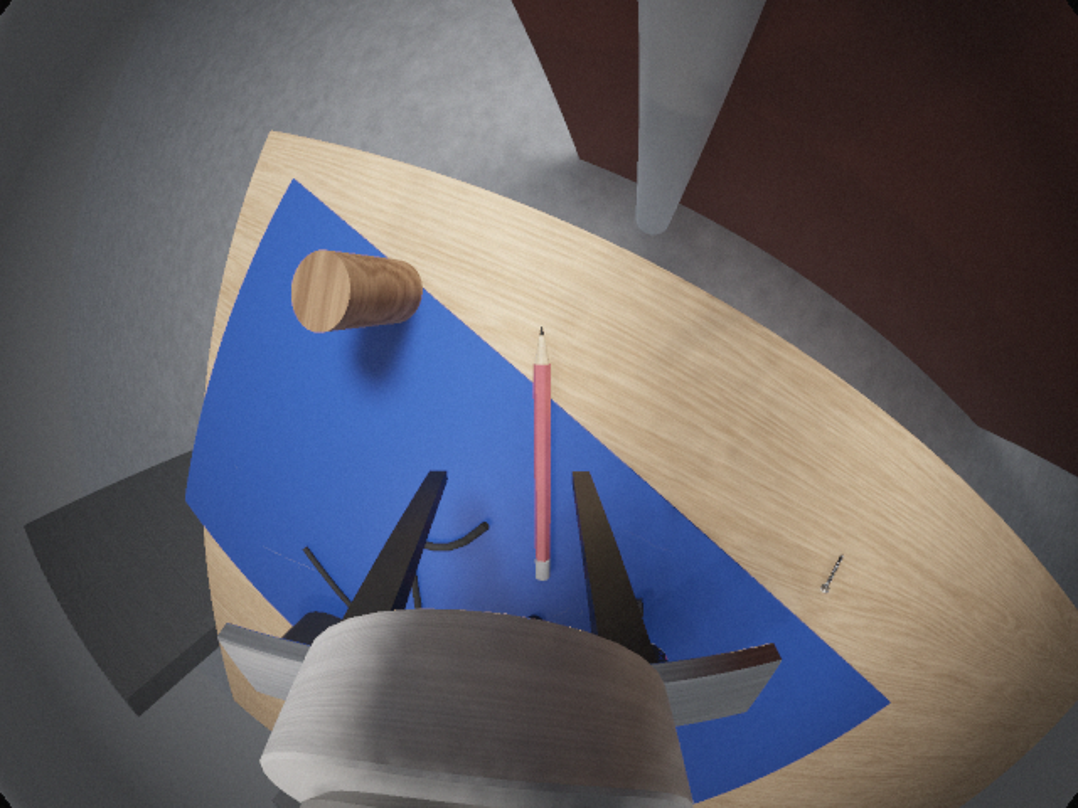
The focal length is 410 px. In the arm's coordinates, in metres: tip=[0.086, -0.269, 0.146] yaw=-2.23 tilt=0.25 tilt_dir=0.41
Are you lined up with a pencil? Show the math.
Pencil: pixel (543, 458)
Where the gripper would land: (534, 440)
Error right in the image ≈ 0.005 m
Error up in the image ≈ -0.009 m
Image right, in the arm's axes = (cos(yaw), sin(yaw)) = (cos(-2.23), sin(-2.23)) = (-0.612, -0.790)
Image up, in the arm's axes = (-sin(yaw), cos(yaw)) = (0.790, -0.612)
Move = error right × image right + error up × image up = 0.005 × (-0.612, -0.790) + (-0.009) × (0.790, -0.612) = (-0.010, 0.002) m
Target = tip + move = (0.086, -0.269) + (-0.010, 0.002) = (0.076, -0.267) m
Distance to move = √((-0.010)² + 0.002²) = 0.010 m
Lined up (within 0.02 m)? 0.010 < 0.02, so yes
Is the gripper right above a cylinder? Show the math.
Cylinder: pixel (354, 292)
Where the gripper would land: (534, 440)
Error right in the image ≈ -0.062 m
Error up in the image ≈ 0.076 m
Image right, in the arm's axes = (cos(yaw), sin(yaw)) = (cos(-2.23), sin(-2.23)) = (-0.612, -0.790)
Image up, in the arm's axes = (-sin(yaw), cos(yaw)) = (0.790, -0.612)
Move = error right × image right + error up × image up = -0.062 × (-0.612, -0.790) + 0.076 × (0.790, -0.612) = (0.098, 0.002) m
Target = tip + move = (0.086, -0.269) + (0.098, 0.002) = (0.184, -0.267) m
Distance to move = √(0.098² + 0.002²) = 0.098 m
Lined up (within 0.02 m)? 0.098 ≥ 0.02, so no
